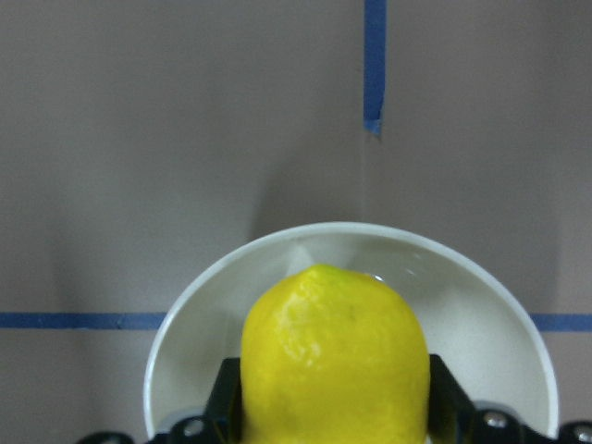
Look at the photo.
I want to know how far the surface at 317,392 is from the camera. (in cm) Leave out the unit.
13.0
What is the depth value of the surface at 203,96? (in cm) Leave out the unit.
20.9
Which of the two, the surface at 286,157 or the surface at 500,412, is further from the camera?
surface at 286,157
Between the surface at 208,277 and the surface at 357,117, what's closest to the camera?
surface at 208,277
Could you estimate how far the surface at 206,267 is from the camera? (in cm) Leave out the unit.
22.8
